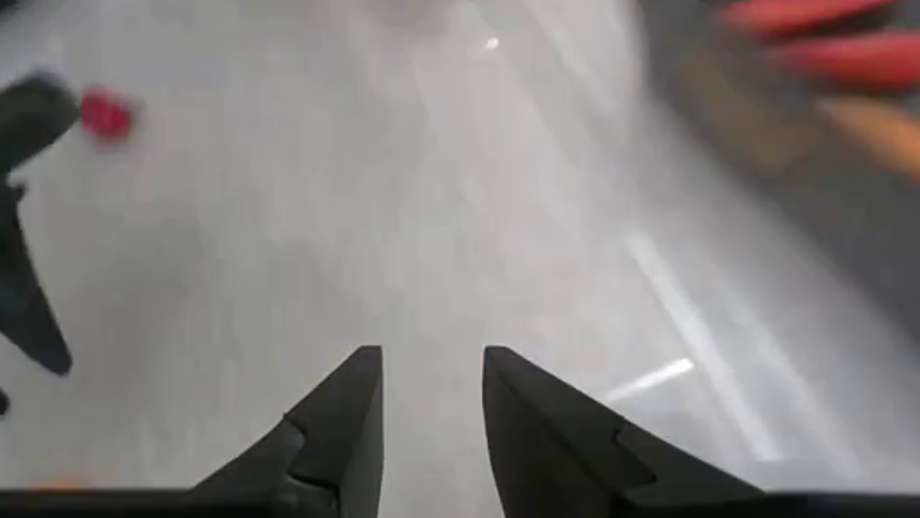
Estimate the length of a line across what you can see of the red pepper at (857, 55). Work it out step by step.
True size ≈ 1.7 cm
Edges: (857, 36), (857, 88)
Size in the image = 88 − 36 = 52 px
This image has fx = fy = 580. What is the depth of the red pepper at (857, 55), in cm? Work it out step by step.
Depth = focal length × true size / size in the image = 580 × 1.7 / 52 = 19.0 cm
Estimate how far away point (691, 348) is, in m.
0.20
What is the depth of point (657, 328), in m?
0.20
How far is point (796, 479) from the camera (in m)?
0.17
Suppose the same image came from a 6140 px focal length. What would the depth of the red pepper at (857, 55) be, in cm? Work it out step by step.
Depth = focal length × true size / size in the image = 6140 × 1.7 / 52 = 200.7 cm
